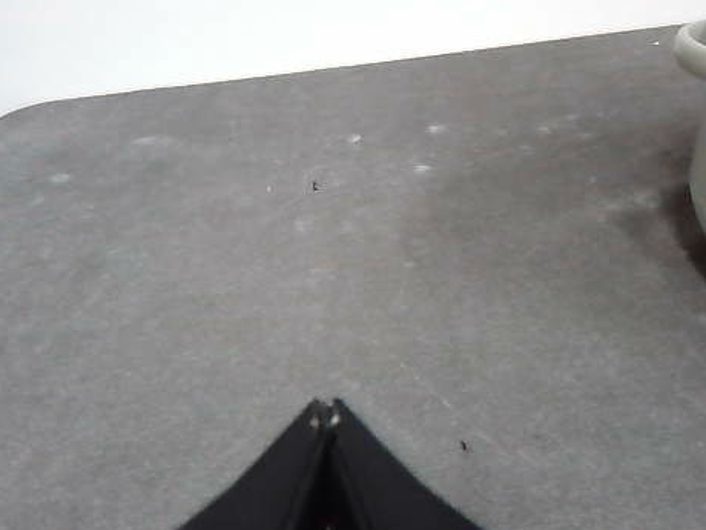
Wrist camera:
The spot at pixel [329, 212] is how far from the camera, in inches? 18 in
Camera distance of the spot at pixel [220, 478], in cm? 27 cm
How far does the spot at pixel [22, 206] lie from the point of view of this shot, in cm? 52 cm
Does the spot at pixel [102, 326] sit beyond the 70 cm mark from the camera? no
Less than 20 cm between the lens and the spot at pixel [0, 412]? no
